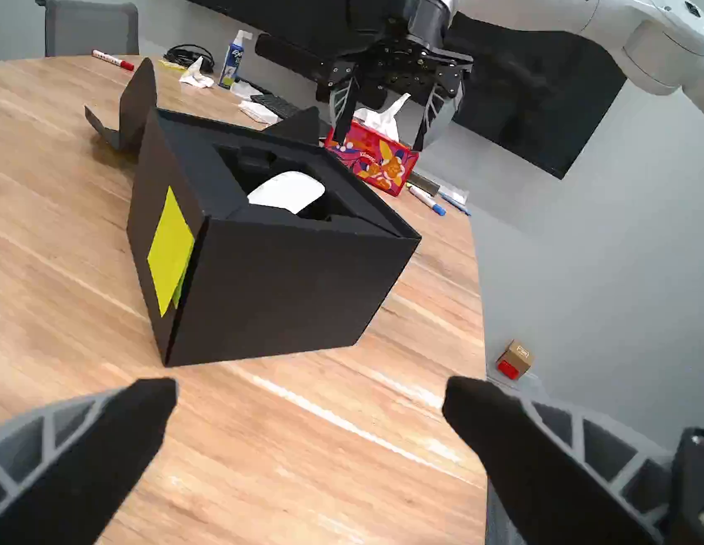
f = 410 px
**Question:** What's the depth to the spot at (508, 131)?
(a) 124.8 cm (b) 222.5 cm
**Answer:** a

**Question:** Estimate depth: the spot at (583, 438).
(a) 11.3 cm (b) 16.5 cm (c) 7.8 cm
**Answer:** c

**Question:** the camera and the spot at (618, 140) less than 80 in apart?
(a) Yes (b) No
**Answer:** a

